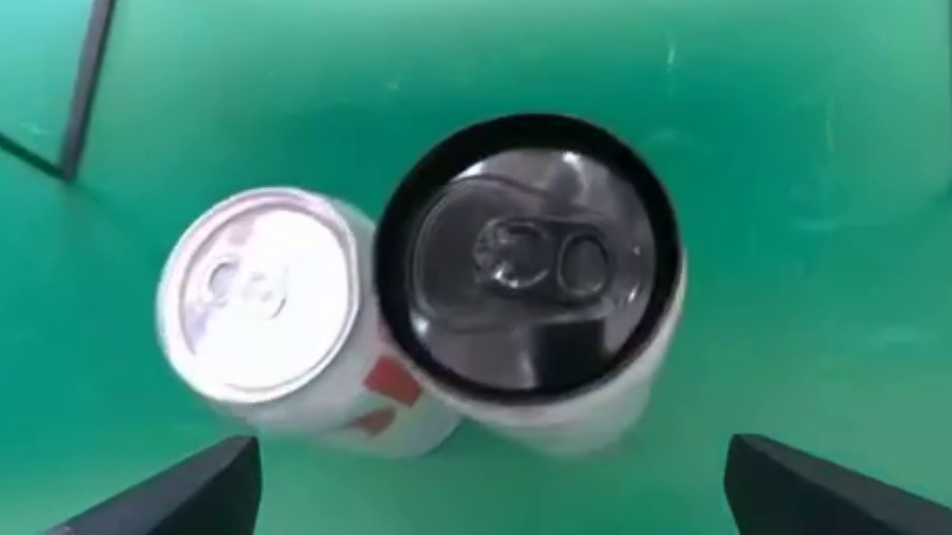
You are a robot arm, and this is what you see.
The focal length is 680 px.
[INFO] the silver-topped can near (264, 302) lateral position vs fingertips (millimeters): left: 54
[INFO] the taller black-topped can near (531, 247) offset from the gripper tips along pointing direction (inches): 1.1
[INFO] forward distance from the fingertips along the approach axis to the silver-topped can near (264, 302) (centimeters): 6.5
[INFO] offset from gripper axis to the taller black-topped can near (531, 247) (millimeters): right: 6, then up: 30
